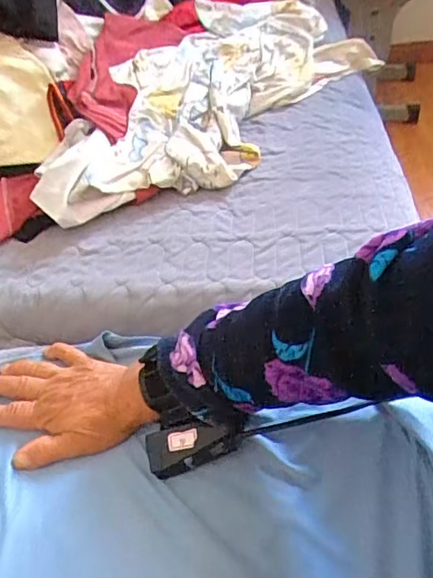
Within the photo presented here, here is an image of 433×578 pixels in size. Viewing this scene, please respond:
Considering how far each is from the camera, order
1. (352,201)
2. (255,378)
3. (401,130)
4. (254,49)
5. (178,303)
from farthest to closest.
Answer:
(401,130) → (254,49) → (352,201) → (178,303) → (255,378)

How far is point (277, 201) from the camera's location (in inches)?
25.47

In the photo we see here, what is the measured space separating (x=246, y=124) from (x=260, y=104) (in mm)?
54

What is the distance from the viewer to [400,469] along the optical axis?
397mm

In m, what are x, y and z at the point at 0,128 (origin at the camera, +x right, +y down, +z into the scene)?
(-0.276, -0.205, 0.670)

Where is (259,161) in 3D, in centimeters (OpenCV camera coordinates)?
(5.8, -17.3, 72.0)

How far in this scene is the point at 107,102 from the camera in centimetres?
72.4

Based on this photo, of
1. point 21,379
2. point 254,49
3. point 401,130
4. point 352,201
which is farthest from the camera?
point 401,130

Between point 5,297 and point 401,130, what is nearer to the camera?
point 5,297

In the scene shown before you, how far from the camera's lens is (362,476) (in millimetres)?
405

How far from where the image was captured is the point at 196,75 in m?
0.83

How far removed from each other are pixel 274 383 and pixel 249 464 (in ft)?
0.31

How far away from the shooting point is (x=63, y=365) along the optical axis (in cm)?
51.0

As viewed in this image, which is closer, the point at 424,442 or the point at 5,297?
the point at 424,442

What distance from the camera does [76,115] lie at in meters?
0.72

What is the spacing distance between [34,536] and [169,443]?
11.7 cm

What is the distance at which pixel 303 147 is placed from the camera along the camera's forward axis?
74.2cm

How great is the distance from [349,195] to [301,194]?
5.9 cm

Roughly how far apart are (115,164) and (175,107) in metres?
0.15

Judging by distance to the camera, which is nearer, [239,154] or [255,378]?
[255,378]

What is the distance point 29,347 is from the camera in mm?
539

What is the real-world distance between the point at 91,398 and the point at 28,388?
69 mm

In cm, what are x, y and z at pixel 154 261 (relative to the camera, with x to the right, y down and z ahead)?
(-6.9, -3.1, 58.9)
